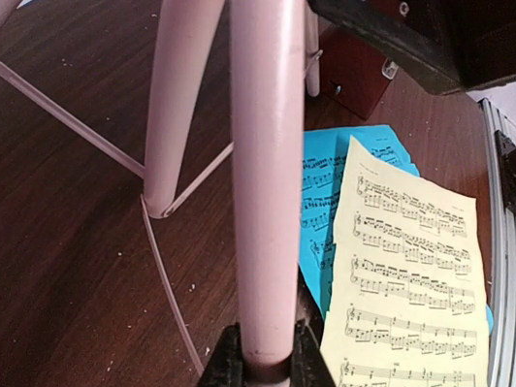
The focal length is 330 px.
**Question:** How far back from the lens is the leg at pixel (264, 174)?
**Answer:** 5.4 centimetres

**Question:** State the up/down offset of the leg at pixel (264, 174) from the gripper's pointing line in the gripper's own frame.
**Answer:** Up: 6.4 centimetres

